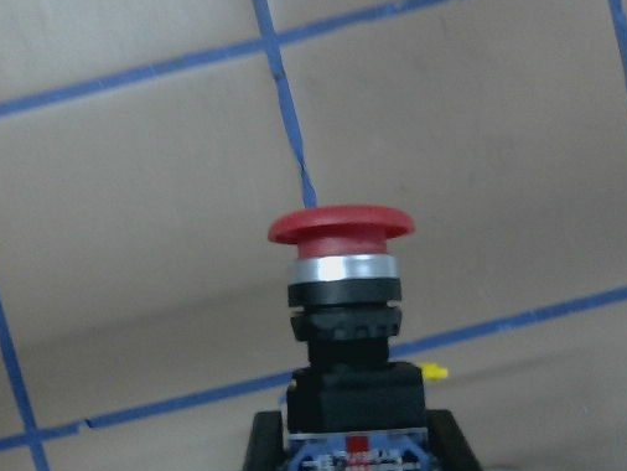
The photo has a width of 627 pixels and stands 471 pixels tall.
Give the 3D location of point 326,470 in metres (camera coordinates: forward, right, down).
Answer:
(0.125, 0.003, 0.051)

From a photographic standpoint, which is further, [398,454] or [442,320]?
[442,320]

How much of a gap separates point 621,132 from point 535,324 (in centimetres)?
14.8

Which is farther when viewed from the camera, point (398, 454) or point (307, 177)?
point (307, 177)

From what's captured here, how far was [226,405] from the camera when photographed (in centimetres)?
41.8

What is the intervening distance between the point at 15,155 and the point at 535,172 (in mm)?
368

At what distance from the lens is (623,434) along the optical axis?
1.376 feet

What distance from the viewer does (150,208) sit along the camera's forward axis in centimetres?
40.9

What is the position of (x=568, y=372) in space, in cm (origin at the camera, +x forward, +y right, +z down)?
(41.7, 18.4, 9.9)

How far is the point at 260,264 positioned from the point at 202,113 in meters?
0.114

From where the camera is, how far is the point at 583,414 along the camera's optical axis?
419mm

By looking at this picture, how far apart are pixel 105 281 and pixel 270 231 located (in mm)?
293

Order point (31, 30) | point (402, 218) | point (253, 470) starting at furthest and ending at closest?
point (31, 30) > point (402, 218) > point (253, 470)

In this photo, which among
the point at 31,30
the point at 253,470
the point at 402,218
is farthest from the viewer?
the point at 31,30

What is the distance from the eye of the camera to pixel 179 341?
0.415 m

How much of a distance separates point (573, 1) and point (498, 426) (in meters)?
0.305

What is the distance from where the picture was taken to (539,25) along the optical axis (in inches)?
15.80

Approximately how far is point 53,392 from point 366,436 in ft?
1.180

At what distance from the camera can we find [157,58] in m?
0.403

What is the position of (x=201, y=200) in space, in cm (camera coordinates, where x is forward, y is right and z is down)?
(40.9, -8.0, -2.5)

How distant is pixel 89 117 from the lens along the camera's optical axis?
0.405 m

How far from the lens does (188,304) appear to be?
413 millimetres

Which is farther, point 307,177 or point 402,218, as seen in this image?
point 307,177
